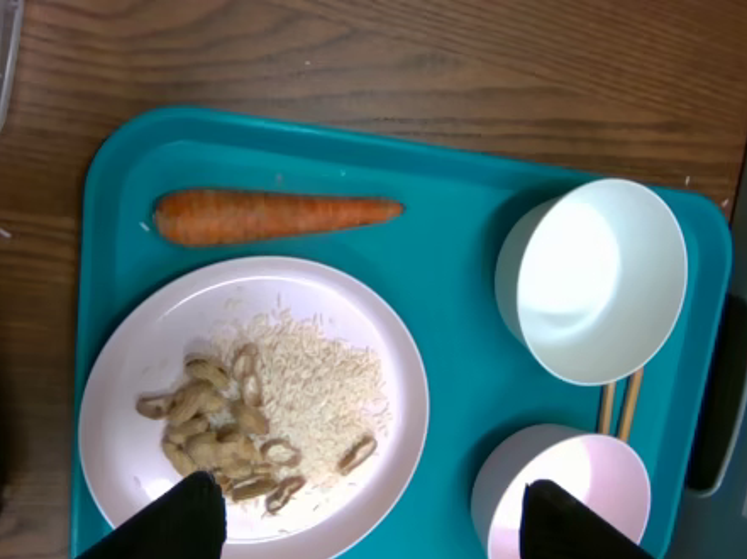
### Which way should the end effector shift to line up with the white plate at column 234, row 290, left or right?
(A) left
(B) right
(A)

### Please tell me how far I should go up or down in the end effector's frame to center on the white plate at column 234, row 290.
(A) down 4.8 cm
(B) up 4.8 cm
(A)

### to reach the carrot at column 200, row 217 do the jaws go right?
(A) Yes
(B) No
(B)

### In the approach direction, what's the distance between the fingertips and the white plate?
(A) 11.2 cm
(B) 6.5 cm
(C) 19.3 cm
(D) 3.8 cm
(C)

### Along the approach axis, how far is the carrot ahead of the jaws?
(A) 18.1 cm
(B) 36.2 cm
(A)

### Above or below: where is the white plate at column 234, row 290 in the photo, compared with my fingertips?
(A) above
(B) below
(A)

